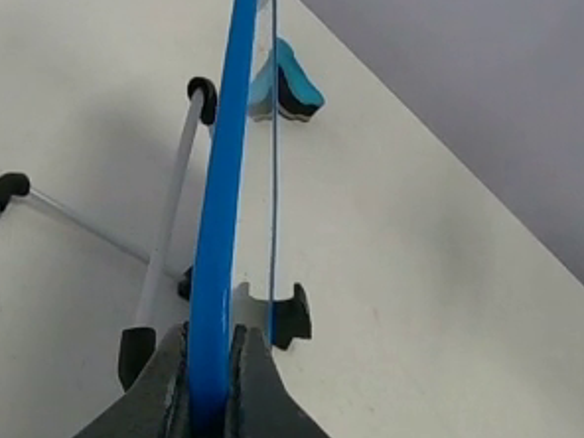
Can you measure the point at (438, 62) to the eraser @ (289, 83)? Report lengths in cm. 27.3
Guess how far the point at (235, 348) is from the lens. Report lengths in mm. 127
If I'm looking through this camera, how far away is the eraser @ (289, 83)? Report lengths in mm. 583
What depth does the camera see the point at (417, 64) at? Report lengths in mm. 811
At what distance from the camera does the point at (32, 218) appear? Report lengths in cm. 35.4
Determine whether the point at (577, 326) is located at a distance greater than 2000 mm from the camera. no
